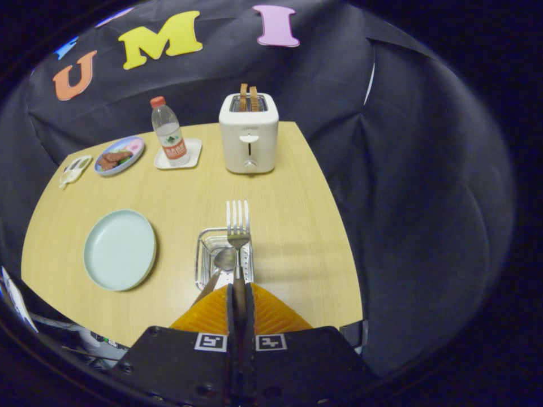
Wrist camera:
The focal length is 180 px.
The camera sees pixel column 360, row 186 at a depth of 30 in.
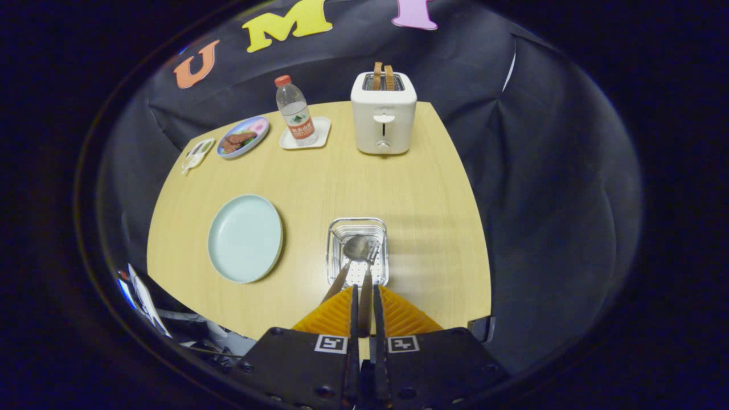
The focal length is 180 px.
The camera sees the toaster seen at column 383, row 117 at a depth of 11 in.
